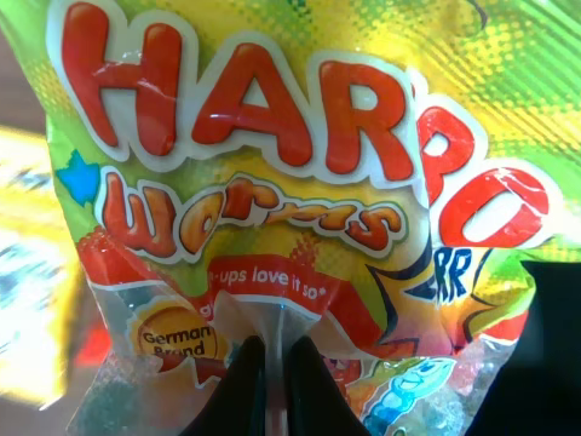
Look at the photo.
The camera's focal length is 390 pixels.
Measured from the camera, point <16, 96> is 30 cm away.
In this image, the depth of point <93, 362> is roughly 26 cm.
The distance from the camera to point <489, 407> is 29 cm.
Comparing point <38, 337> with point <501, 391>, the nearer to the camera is point <38, 337>.
